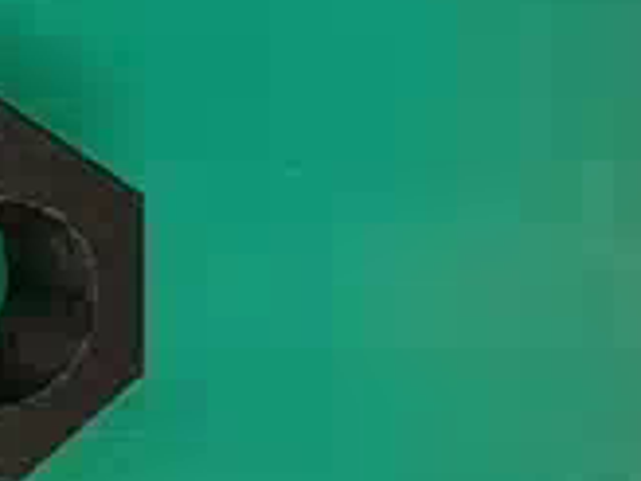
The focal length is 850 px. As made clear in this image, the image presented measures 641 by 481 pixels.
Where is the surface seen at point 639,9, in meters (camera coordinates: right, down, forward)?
(0.181, -0.131, 0.521)

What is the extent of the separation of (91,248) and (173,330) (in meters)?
0.089

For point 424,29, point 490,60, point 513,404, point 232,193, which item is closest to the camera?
point 232,193

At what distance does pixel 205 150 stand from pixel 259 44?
0.046 metres

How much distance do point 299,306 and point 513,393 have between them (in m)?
0.184

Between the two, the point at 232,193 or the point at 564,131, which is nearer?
the point at 232,193

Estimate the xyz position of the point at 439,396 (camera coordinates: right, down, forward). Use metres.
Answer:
(0.059, 0.079, 0.425)

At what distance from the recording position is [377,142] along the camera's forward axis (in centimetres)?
37.1

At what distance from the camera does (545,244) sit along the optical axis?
1.577 feet

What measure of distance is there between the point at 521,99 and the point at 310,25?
6.01 inches

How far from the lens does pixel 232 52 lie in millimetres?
308

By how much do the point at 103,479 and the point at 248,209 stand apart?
0.113 m

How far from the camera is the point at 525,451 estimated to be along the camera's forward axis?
494 mm

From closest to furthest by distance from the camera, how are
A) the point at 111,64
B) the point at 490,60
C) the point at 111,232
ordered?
1. the point at 111,232
2. the point at 111,64
3. the point at 490,60

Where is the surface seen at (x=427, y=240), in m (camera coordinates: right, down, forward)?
(0.049, 0.001, 0.403)

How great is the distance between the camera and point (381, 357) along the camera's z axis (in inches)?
15.29

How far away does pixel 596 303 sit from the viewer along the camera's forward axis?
0.532 metres

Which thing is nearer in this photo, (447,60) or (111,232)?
(111,232)

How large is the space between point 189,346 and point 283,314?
0.157 ft

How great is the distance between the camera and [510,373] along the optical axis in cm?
47.1

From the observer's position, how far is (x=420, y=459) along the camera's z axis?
0.419 metres

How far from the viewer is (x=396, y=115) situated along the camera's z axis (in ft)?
1.238

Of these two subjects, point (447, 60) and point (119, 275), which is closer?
point (119, 275)
